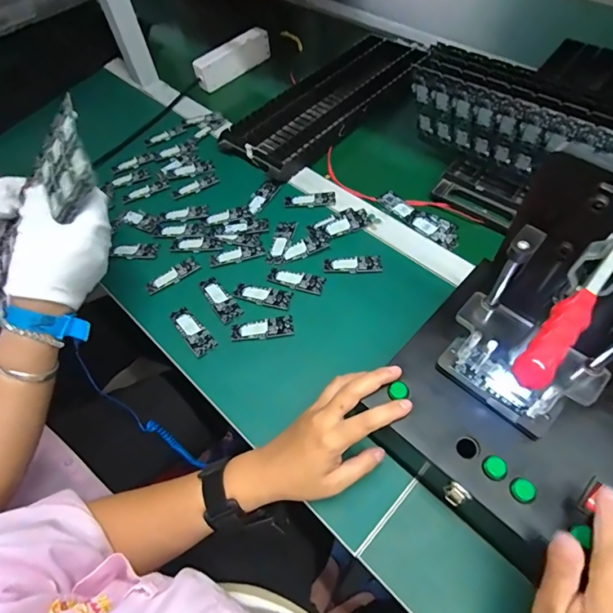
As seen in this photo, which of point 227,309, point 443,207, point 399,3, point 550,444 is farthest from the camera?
point 399,3

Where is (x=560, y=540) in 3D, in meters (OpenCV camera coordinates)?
(0.164, 0.151, 0.267)

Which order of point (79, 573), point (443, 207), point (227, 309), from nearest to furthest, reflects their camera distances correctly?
point (79, 573), point (227, 309), point (443, 207)

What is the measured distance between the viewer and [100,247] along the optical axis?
0.40m

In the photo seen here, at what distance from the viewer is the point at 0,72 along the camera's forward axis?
903 mm

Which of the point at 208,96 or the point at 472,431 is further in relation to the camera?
the point at 208,96

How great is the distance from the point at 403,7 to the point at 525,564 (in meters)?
1.24

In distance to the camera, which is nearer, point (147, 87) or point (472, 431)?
point (472, 431)

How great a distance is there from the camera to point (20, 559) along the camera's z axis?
0.25 meters

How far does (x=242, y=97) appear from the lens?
86.9 cm

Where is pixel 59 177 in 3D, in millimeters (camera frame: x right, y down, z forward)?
(-252, -132, 423)

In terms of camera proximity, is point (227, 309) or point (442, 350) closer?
point (442, 350)

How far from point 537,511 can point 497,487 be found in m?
0.03

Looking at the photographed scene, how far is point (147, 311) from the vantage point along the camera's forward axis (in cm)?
51.7

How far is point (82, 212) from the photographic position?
0.39 metres

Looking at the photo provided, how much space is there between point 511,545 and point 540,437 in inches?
3.33

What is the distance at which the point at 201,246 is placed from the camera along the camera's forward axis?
575mm

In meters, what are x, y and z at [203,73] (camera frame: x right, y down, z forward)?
(-0.196, -0.445, 0.791)

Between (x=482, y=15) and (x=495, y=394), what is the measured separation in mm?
1120

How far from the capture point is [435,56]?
20.69 inches

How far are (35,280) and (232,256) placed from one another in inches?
9.55

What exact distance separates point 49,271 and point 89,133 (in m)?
0.82

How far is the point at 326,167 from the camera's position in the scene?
0.68 metres
